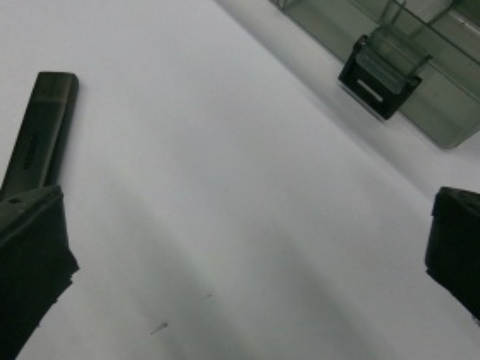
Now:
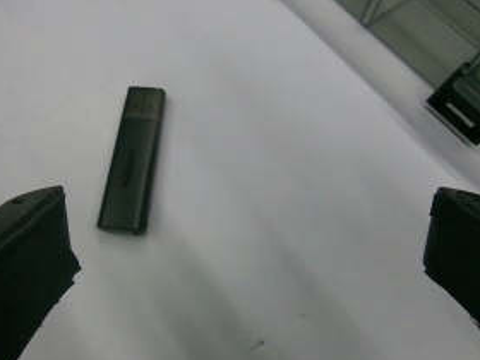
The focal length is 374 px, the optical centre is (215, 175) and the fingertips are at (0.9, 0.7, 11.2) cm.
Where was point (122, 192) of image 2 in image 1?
[22, 175]
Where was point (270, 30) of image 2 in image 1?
[188, 17]
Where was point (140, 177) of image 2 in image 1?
[44, 159]
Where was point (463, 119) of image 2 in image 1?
[373, 94]
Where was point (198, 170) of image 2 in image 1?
[108, 154]
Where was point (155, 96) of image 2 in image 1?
[65, 81]
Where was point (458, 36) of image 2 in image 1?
[356, 11]
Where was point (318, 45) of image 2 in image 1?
[236, 29]
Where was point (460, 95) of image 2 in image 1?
[363, 68]
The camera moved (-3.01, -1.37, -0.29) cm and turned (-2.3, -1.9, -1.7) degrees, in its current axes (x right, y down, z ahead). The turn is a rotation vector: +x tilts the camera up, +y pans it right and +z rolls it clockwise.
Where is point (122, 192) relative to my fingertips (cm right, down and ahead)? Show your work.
Match in image 1: (22, 175)
Lens distortion: small
Corrected for the turn = (22, 175) rotated by (2.3, 1.9, 1.7) degrees = (38, 155)
Parallax in x = 38 - 122 = -84 px
Pixels from centre = 38 - 215 = -177 px
Depth = (focal length × move right - pixels from centre × move ahead) / parallax = (374 × (-3.01) - (-177) × (-0.29)) / (-84) = (-1125.74 - 51.33) / (-84) = -1177.07 / (-84) = 14.0 cm
Right of the camera = (x - centre x) × depth / focal length = (122 - 215) × 14.0 / 374 = -3.5 cm
Down from the camera = (y - centre y) × depth / focal length = (192 - 175) × 14.0 / 374 = 0.6 cm
From the fingertips = (right, down, depth) - fingertips = (-3.5, 0.6, 14.0) - (0.9, 0.7, 11.2) = (-4.4, -0.1, 2.8) cm
Is that point where the fingertips would close? no
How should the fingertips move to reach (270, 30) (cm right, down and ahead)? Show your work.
Match in image 1: (188, 17)
Lens distortion: small
Corrected for the turn = (188, 17) rotated by (2.3, 1.9, 1.7) degrees = (205, -1)
Parallax in x = 205 - 270 = -65 px
Pixels from centre = 205 - 215 = -10 px
Depth = (focal length × move right - pixels from centre × move ahead) / parallax = (374 × (-3.01) - (-10) × (-0.29)) / (-65) = (-1125.74 - 2.9) / (-65) = -1128.64 / (-65) = 17.4 cm
Right of the camera = (x - centre x) × depth / focal length = (270 - 215) × 17.4 / 374 = 2.6 cm
Down from the camera = (y - centre y) × depth / focal length = (30 - 175) × 17.4 / 374 = -6.7 cm
From the fingertips = (right, down, depth) - fingertips = (2.6, -6.7, 17.4) - (0.9, 0.7, 11.2) = (1.7, -7.4, 6.2) cm
Is that point where the fingertips would close? no
